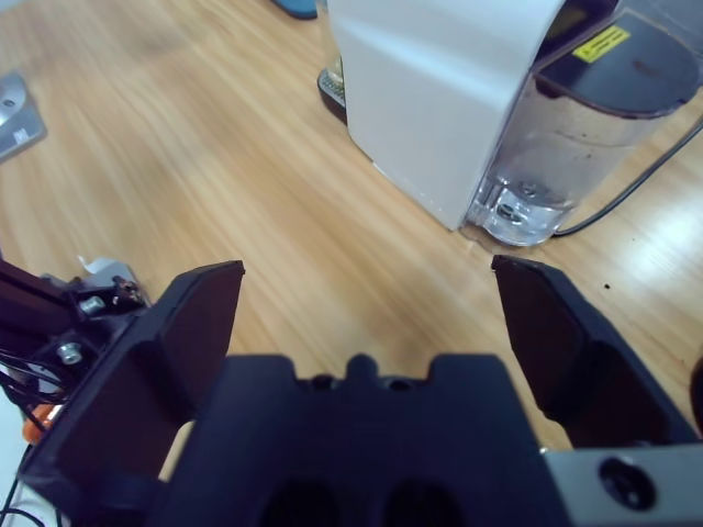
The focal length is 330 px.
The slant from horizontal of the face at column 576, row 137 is 83°.
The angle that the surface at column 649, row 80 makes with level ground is 1°.
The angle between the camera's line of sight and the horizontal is 63°.
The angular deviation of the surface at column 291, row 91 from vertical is 90°.
